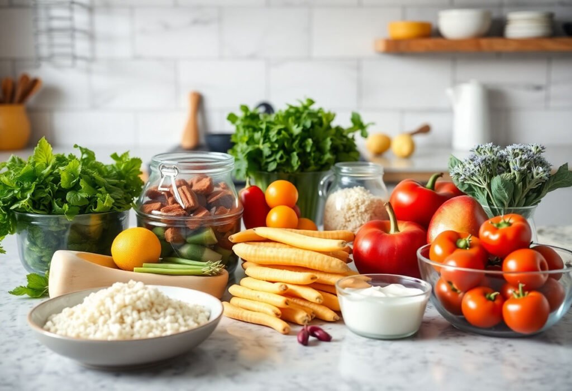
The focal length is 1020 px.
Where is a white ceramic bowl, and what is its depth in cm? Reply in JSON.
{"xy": [124, 347], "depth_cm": 96.5}
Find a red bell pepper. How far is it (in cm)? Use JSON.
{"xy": [389, 246], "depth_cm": 117.7}
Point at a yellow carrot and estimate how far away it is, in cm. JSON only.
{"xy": [289, 258], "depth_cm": 112.9}
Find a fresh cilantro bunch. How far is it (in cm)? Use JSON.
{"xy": [292, 140], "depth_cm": 143.9}
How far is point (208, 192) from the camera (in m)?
1.216
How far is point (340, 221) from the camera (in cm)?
134.0
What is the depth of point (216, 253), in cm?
120.4
